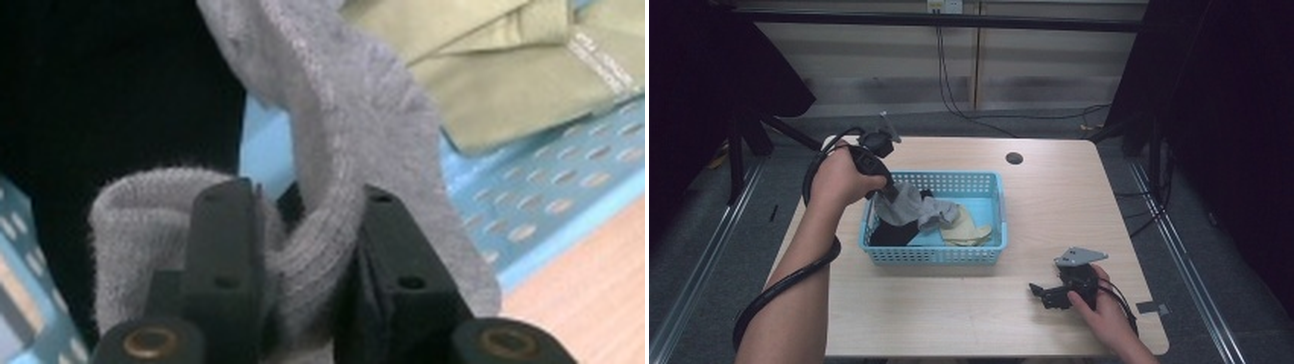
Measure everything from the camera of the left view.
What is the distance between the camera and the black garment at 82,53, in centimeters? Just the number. 23.5
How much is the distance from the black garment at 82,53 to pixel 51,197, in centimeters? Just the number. 5.3
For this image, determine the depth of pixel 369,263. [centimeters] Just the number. 8.7
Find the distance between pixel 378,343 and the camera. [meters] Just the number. 0.080
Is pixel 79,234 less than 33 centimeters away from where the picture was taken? yes
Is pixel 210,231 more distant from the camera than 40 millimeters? yes
